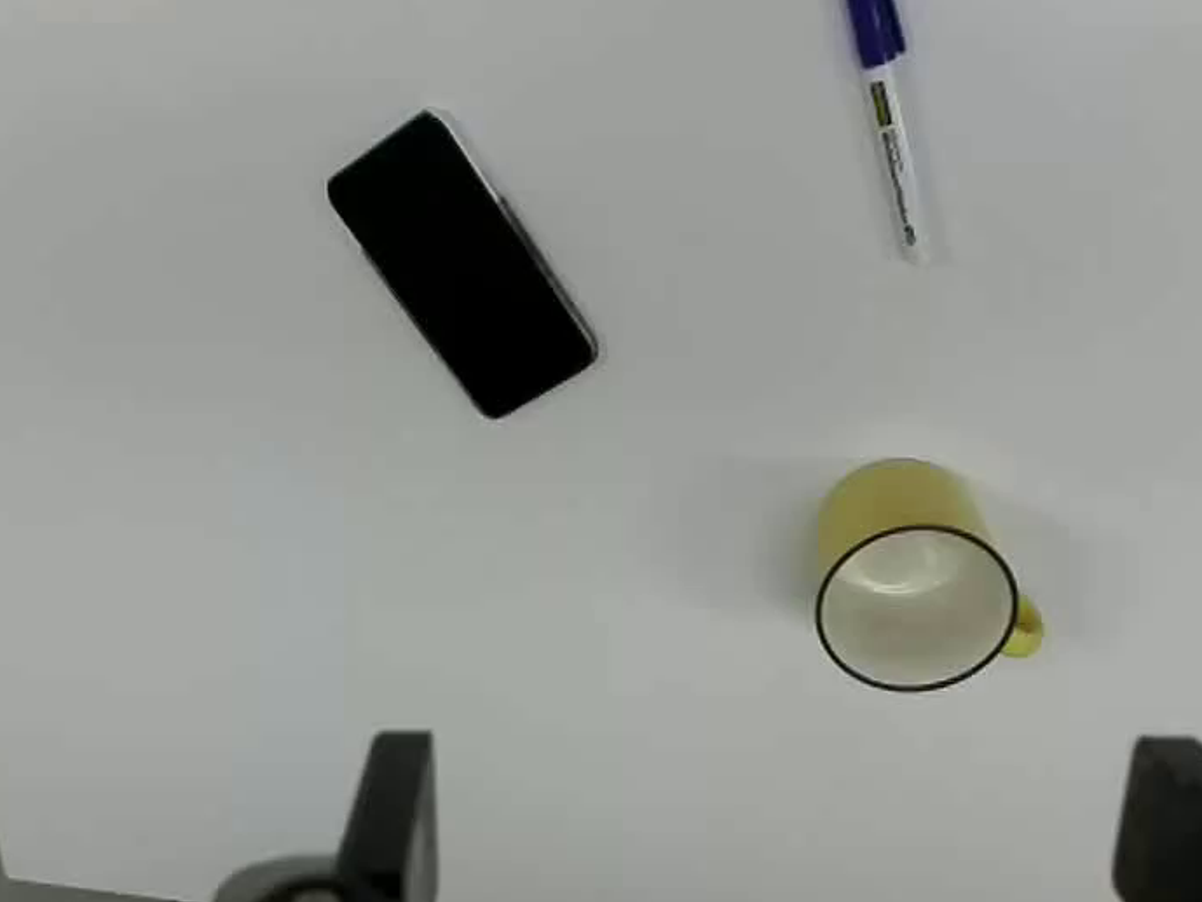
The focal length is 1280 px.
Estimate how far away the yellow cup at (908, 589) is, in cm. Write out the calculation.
Physical span ~ 12.1 cm
Endpoints: (844, 477), (960, 680)
Span in pixels = sqrt((960 - 844)**2 + (680 - 477)**2) = 234 px
Depth = focal length * physical span / span in pixels = 1280 * 12.1 / 234 = 66.2 cm
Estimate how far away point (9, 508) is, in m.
0.760
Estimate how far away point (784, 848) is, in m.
0.836
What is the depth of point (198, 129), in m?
0.623
